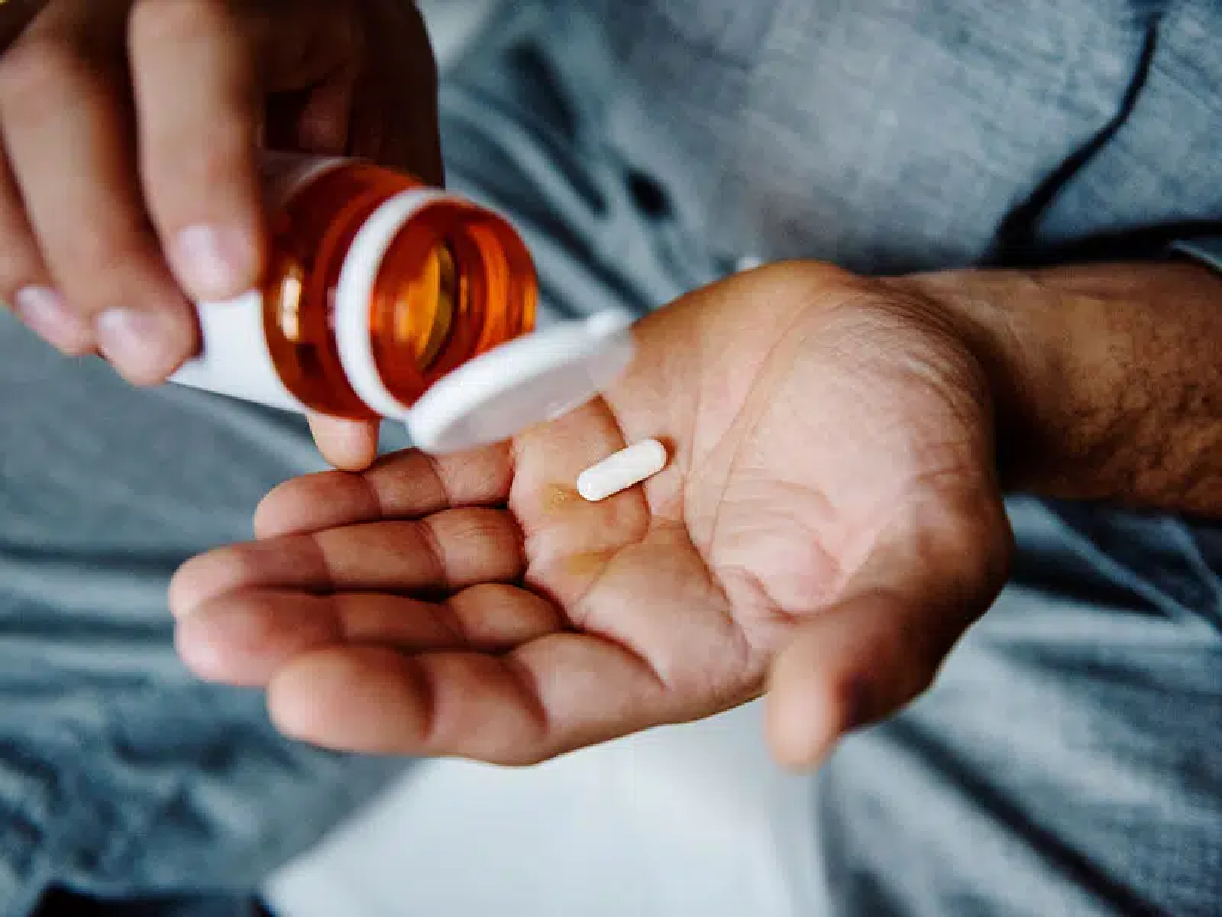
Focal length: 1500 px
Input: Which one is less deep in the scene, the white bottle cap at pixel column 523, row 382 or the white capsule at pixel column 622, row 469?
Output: It's the white bottle cap.
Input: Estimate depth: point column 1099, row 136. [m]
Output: Roughly 0.345 m from the viewpoint.
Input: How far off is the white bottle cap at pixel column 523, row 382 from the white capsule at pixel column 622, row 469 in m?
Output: approx 0.056 m
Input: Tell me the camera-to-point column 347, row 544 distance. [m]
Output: It's roughly 0.271 m from the lens.
